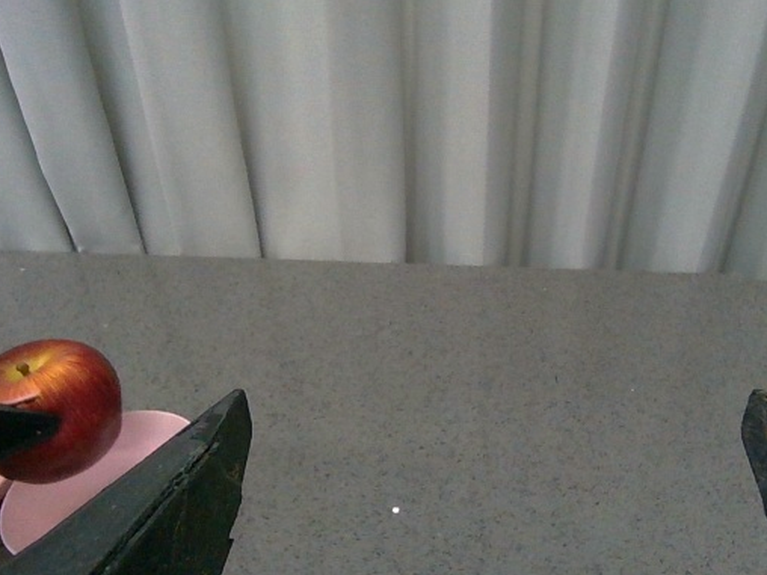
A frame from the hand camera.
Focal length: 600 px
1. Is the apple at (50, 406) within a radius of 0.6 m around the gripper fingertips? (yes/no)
yes
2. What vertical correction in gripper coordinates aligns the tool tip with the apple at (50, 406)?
0.133 m down
